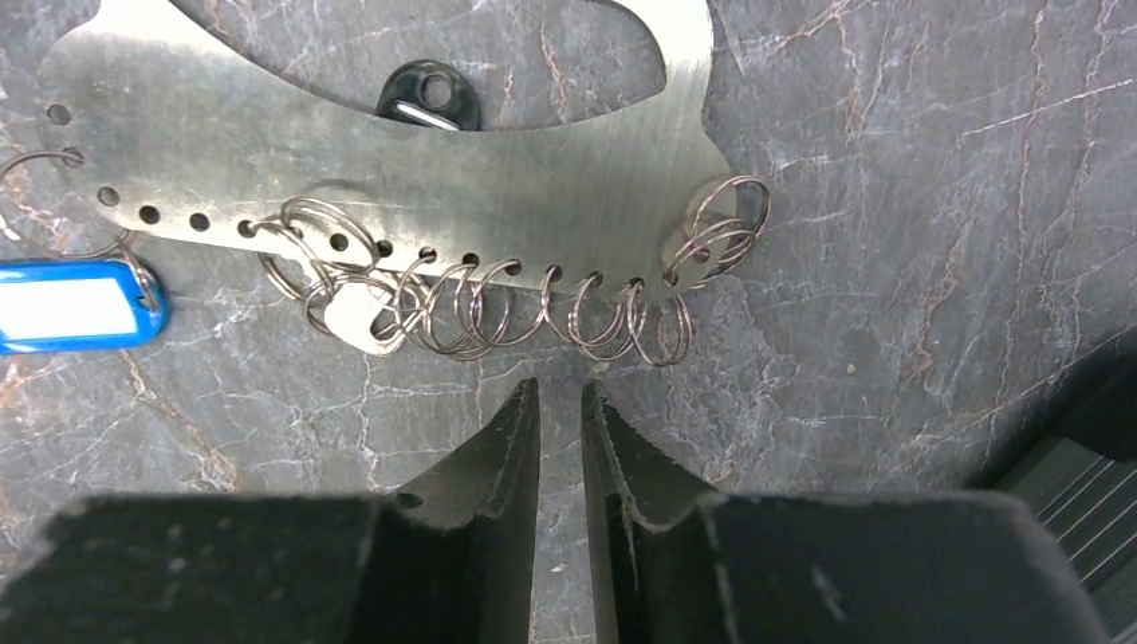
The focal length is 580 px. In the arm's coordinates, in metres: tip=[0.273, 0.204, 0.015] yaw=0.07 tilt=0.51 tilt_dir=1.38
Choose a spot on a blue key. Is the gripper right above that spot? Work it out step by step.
Blue key: at (77, 305)
Spot straight below the gripper: (555, 372)
Offset right in the picture: about -0.111 m
Offset up in the picture: about 0.026 m
Picture right, in the arm's axes = (cos(yaw), sin(yaw)) = (cos(0.07), sin(0.07)) = (0.998, 0.070)
Picture up, in the arm's axes = (-sin(yaw), cos(yaw)) = (-0.070, 0.998)
Move = offset right * picture right + offset up * picture up = -0.111 * (0.998, 0.070) + 0.026 * (-0.070, 0.998) = (-0.113, 0.018) m
Target = tip + move = (0.273, 0.204) + (-0.113, 0.018) = (0.160, 0.222) m
Length of the move = sqrt((-0.113)^2 + 0.018^2) = 0.114 m
Lined up (within 0.02 m)? 0.114 >= 0.02, so no
